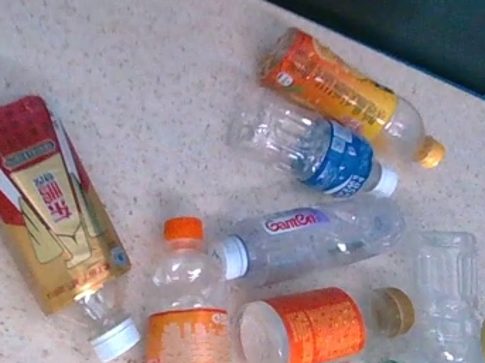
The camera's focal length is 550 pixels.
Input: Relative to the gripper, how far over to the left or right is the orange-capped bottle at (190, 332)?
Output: Left 0.5 in.
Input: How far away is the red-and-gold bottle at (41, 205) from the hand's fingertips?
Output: 10.9 in.
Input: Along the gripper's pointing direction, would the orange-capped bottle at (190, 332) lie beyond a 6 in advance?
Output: Yes.
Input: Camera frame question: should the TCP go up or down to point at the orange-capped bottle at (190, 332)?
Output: Down.
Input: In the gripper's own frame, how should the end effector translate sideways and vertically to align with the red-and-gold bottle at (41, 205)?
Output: Left 4.2 in / down 5.5 in.
